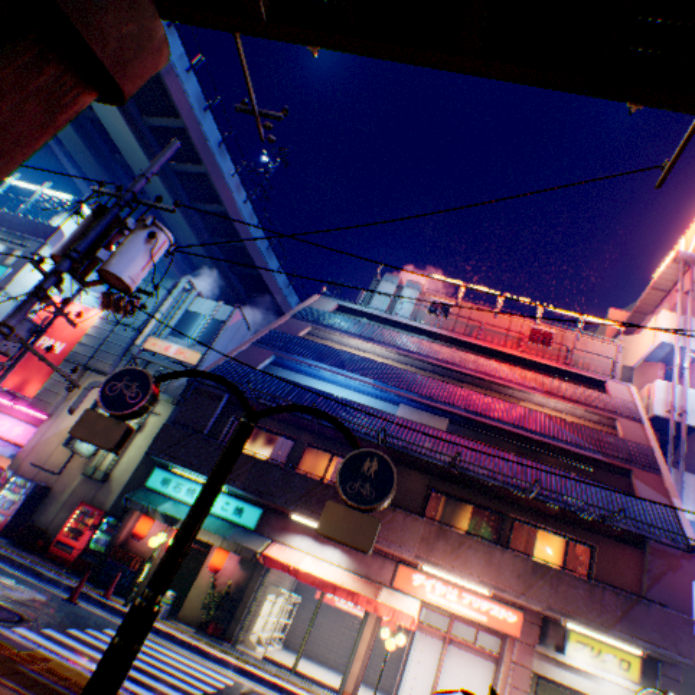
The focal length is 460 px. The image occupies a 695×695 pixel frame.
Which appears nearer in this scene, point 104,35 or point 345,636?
point 104,35

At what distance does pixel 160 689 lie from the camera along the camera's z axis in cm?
818

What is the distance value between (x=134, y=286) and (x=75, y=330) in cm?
1499

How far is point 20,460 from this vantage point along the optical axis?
64.7 feet

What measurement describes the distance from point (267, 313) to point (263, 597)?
35.5 meters

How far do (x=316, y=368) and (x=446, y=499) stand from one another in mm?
7643

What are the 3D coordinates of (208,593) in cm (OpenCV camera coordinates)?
(-459, 824, 1535)

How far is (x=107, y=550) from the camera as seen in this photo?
1580cm

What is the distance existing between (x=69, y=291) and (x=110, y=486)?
1160cm

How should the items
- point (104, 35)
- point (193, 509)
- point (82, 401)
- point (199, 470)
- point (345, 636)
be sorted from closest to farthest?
point (193, 509), point (104, 35), point (199, 470), point (345, 636), point (82, 401)

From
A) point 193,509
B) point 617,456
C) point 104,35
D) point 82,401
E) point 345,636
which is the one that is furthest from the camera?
point 82,401

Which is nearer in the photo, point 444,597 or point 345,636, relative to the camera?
point 444,597

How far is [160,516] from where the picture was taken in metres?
15.4

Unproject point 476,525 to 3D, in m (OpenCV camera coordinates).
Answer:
(4.55, 6.28, 15.65)

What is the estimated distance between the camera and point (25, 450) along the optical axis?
19944 mm

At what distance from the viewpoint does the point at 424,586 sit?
14.2 m

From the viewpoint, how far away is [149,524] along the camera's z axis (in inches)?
636

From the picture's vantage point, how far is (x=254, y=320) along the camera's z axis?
4841 centimetres

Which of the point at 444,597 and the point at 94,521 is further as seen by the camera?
the point at 94,521

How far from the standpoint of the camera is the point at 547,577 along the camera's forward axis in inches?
517

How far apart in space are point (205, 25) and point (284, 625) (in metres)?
20.6

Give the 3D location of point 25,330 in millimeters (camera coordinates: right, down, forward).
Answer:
(-12370, -562, 18719)

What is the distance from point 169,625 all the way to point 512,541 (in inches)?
435
